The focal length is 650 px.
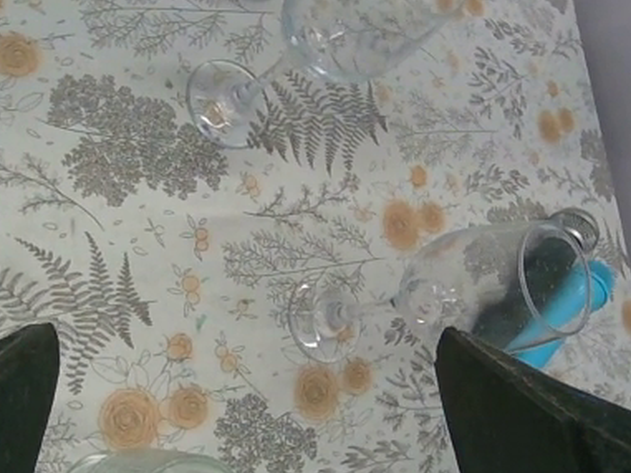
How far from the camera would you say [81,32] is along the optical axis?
0.425m

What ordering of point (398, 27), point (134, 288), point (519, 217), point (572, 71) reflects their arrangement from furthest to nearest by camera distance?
point (572, 71) > point (519, 217) > point (134, 288) > point (398, 27)

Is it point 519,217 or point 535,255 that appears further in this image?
point 519,217

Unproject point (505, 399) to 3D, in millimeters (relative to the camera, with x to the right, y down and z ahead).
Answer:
(32, 28, 113)

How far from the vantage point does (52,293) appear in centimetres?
37.6

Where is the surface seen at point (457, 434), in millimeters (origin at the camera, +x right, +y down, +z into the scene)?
(30, 42, 138)

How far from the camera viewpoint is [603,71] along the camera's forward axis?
86.6 centimetres

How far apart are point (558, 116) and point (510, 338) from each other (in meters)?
0.491

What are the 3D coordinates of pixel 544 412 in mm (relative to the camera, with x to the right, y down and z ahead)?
(34, 26, 99)

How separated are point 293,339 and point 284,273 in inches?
1.95

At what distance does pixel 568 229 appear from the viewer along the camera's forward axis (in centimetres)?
66.2

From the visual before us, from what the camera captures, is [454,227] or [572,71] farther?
[572,71]

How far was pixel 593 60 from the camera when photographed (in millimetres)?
877

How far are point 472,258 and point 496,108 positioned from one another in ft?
1.266

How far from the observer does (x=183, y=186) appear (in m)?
0.448

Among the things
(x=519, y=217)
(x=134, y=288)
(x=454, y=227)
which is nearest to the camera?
(x=134, y=288)

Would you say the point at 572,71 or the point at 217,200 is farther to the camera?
the point at 572,71

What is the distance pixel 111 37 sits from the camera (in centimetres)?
43.8

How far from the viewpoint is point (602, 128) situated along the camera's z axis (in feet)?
2.839

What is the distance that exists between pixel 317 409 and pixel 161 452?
17.1cm

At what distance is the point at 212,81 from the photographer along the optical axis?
0.480m

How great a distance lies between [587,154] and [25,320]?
26.09 inches
